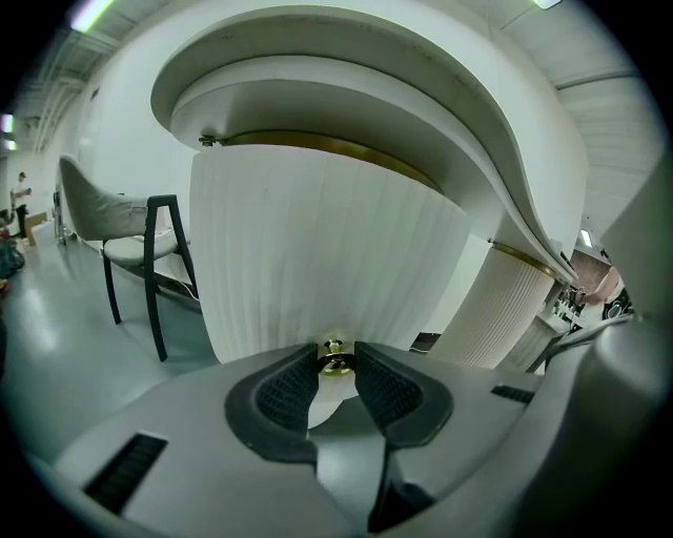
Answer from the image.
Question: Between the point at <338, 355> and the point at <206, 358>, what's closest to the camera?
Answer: The point at <338, 355>.

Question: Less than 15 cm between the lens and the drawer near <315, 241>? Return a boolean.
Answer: True

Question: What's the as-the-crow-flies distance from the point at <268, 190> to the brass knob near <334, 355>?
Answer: About 10.8 cm.

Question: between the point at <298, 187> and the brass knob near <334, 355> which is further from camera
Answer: The brass knob near <334, 355>.

